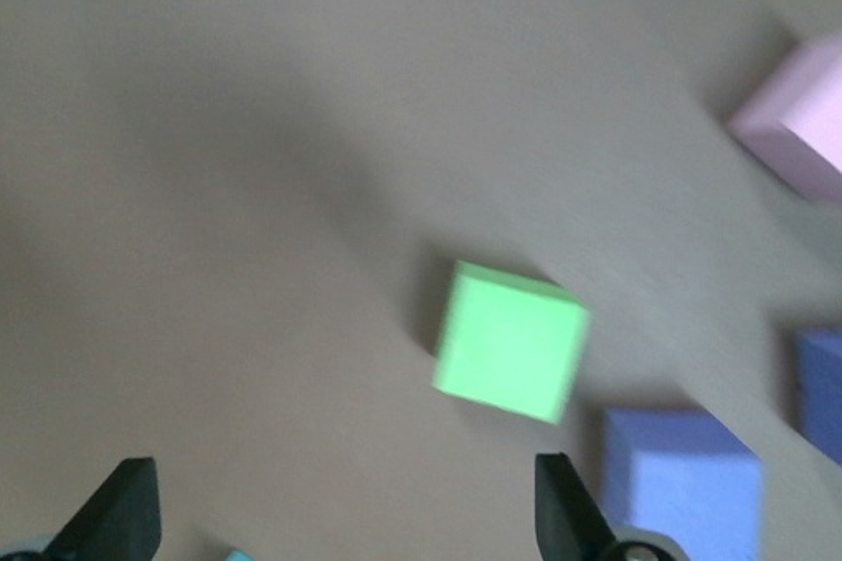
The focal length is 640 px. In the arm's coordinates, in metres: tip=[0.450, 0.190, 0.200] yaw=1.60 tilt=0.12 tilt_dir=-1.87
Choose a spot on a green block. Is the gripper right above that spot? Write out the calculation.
Green block: at (512, 330)
Going straight down, the gripper lands at: (407, 305)
Gap right in the image ≈ 0.055 m
Gap up in the image ≈ -0.001 m
Image right, in the arm's axes = (cos(yaw), sin(yaw)) = (cos(1.60), sin(1.60)) = (-0.029, 1.000)
Image up, in the arm's axes = (-sin(yaw), cos(yaw)) = (-1.000, -0.029)
Move = gap right × image right + gap up × image up = 0.055 × (-0.029, 1.000) + (-0.001) × (-1.000, -0.029) = (-0.001, 0.055) m
Goal = tip + move = (0.450, 0.190) + (-0.001, 0.055) = (0.449, 0.245) m
Length of the move = √((-0.001)² + 0.055²) = 0.055 m
Lined up (within 0.02 m)? 0.055 ≥ 0.02, so no
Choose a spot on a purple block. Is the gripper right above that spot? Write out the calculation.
Purple block: at (832, 119)
Going straight down, the gripper lands at: (407, 305)
Gap right in the image ≈ 0.197 m
Gap up in the image ≈ 0.096 m
Image right, in the arm's axes = (cos(yaw), sin(yaw)) = (cos(1.60), sin(1.60)) = (-0.029, 1.000)
Image up, in the arm's axes = (-sin(yaw), cos(yaw)) = (-1.000, -0.029)
Move = gap right × image right + gap up × image up = 0.197 × (-0.029, 1.000) + 0.096 × (-1.000, -0.029) = (-0.102, 0.194) m
Goal = tip + move = (0.450, 0.190) + (-0.102, 0.194) = (0.348, 0.384) m
Length of the move = √((-0.102)² + 0.194²) = 0.219 m
Lined up (within 0.02 m)? 0.219 ≥ 0.02, so no
